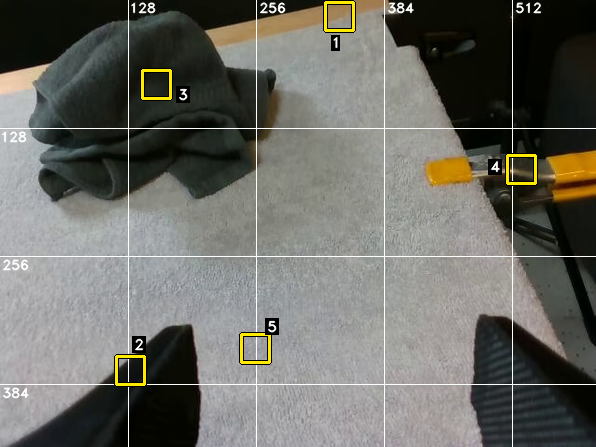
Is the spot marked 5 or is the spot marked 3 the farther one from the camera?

The spot marked 3.

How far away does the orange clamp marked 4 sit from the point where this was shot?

43.9 cm.

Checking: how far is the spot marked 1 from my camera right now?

70.4 cm.

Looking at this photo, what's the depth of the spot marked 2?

9.2 cm.

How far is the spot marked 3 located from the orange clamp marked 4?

30.9 cm.

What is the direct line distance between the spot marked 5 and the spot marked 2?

29.1 cm.

